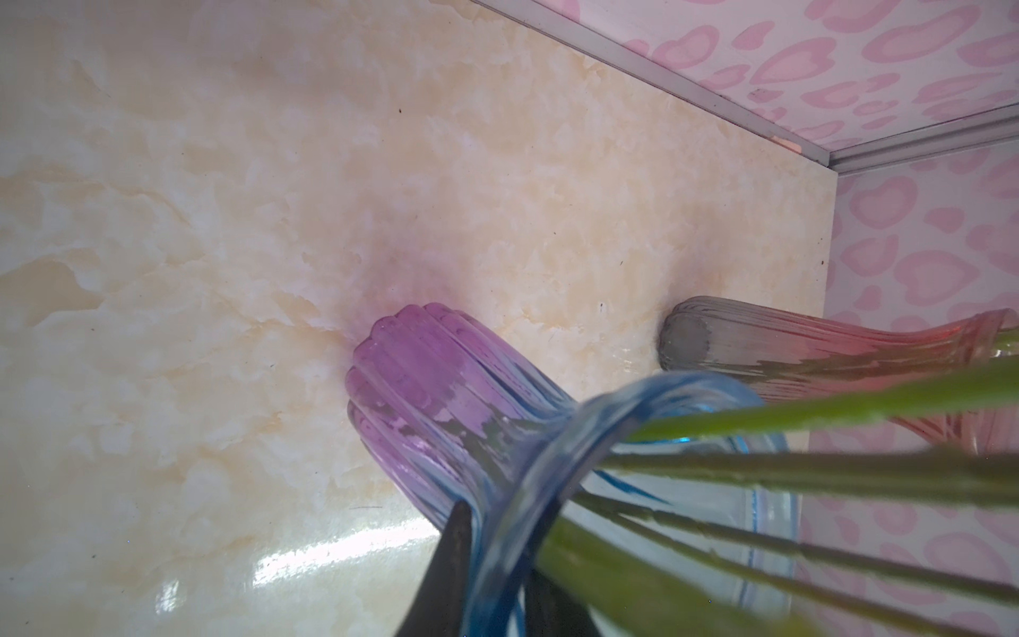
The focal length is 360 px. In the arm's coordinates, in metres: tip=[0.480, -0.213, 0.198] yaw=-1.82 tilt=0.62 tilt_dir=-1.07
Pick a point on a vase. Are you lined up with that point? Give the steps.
Vase: at (794, 354)
Going straight down, the gripper lands at: (372, 379)
Error right in the image ≈ 0.309 m
Error up in the image ≈ 0.011 m
Image right, in the arm's axes = (cos(yaw), sin(yaw)) = (cos(-1.82), sin(-1.82)) = (-0.247, -0.969)
Image up, in the arm's axes = (-sin(yaw), cos(yaw)) = (0.969, -0.247)
Move = error right * image right + error up * image up = 0.309 * (-0.247, -0.969) + 0.011 * (0.969, -0.247) = (-0.066, -0.302) m
Target = tip + move = (0.480, -0.213) + (-0.066, -0.302) = (0.414, -0.515) m
Length of the move = sqrt((-0.066)^2 + (-0.302)^2) = 0.309 m
Lined up (within 0.02 m)? 0.309 >= 0.02, so no
